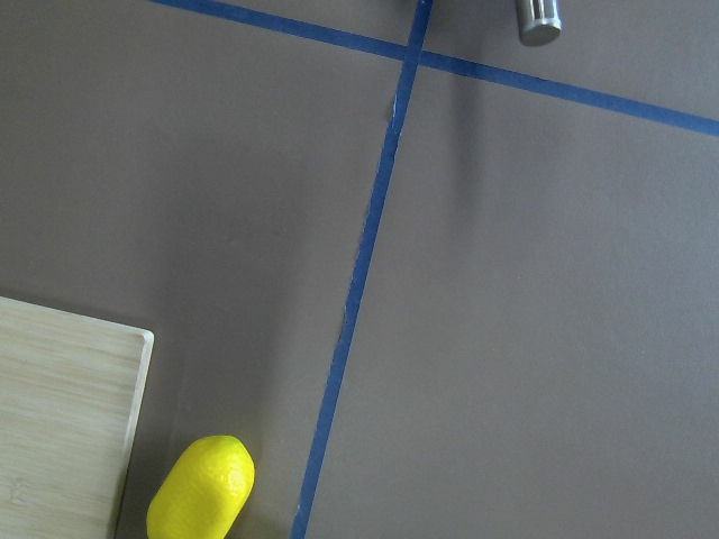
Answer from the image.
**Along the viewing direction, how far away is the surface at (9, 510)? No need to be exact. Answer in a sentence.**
The distance from the camera to the surface at (9, 510) is 36 cm.

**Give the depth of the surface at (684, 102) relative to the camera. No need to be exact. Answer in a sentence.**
The camera's distance to the surface at (684, 102) comes out to 37 cm.

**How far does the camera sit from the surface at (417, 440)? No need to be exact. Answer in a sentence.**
The range from the camera to the surface at (417, 440) is 37 cm.

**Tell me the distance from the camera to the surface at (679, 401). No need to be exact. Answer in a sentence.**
Looking through the camera, the surface at (679, 401) is about 37 cm away.

